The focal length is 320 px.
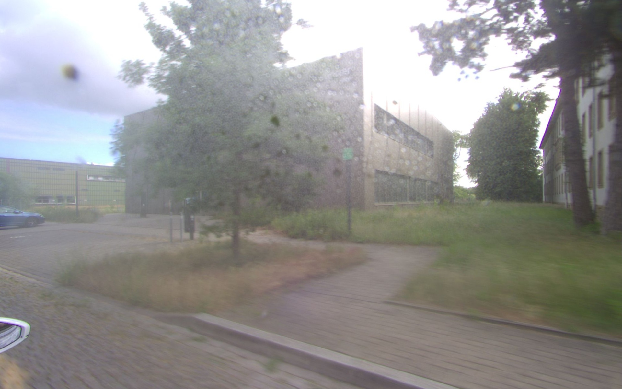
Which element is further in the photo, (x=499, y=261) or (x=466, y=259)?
(x=466, y=259)

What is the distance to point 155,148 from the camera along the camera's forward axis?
22.8ft

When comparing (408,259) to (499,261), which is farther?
(408,259)

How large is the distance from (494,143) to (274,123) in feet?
149

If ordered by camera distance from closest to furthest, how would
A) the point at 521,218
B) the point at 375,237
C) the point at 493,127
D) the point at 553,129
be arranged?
the point at 375,237, the point at 521,218, the point at 493,127, the point at 553,129

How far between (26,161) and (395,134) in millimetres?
81083

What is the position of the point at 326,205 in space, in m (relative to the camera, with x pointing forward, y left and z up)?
(17.91, -0.83, -0.24)

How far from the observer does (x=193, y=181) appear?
615 cm

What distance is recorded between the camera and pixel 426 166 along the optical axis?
102 feet

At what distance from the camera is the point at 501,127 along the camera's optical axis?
137 ft

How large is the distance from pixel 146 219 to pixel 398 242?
19.8 meters

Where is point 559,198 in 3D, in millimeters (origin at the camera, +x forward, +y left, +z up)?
(40268, -31425, 217)

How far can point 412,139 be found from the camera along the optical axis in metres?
27.8

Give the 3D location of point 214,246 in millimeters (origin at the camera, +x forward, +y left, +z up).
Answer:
(9384, 2855, -1308)

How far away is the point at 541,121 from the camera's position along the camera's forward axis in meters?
45.7

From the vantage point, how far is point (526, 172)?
4250 cm

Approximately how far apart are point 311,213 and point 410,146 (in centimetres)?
1539

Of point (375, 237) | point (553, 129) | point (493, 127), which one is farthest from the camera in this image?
point (553, 129)

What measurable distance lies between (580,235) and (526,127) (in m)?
41.3

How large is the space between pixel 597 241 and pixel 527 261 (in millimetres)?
4586

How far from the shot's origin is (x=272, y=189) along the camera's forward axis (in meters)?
8.02

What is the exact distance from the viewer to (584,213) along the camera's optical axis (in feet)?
36.3

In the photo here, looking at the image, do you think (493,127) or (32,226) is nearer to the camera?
(32,226)
